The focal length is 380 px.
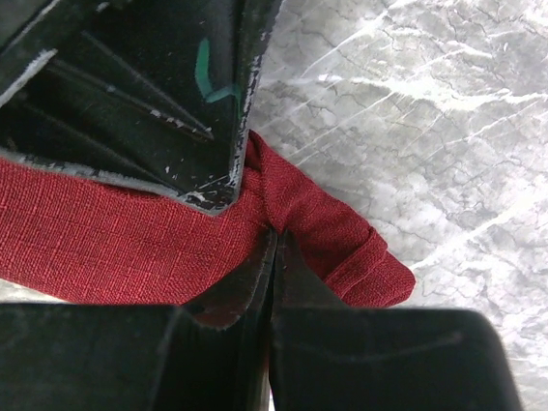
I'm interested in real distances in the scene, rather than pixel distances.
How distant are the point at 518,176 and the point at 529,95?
3.6cm

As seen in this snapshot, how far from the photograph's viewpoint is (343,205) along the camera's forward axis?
0.478 ft

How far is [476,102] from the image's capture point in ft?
0.473

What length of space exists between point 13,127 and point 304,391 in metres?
0.075

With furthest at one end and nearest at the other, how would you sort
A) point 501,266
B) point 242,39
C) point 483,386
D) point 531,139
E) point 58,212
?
1. point 501,266
2. point 531,139
3. point 58,212
4. point 242,39
5. point 483,386

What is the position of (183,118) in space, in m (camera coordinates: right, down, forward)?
(-0.023, -0.022, 0.096)

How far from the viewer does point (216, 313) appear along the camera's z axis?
7.4 centimetres

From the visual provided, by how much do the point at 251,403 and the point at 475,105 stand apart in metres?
0.134

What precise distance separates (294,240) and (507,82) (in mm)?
104

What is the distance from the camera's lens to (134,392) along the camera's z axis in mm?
31

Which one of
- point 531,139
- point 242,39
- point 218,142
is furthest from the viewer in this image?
point 531,139

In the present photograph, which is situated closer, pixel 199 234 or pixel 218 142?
pixel 218 142

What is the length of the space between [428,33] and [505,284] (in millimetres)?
133

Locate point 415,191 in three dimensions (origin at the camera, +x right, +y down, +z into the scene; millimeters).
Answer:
(60, -6, 159)

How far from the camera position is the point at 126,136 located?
95 mm

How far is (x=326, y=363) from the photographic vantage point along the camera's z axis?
0.103 feet

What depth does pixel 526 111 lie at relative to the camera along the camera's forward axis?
0.486 feet

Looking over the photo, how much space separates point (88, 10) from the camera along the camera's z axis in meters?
0.059

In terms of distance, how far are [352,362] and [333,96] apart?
12.0 centimetres

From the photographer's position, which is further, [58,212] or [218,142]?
[58,212]

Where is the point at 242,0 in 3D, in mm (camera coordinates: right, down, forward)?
(-7, -43, 79)

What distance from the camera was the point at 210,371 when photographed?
0.049m

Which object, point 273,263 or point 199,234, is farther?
point 199,234
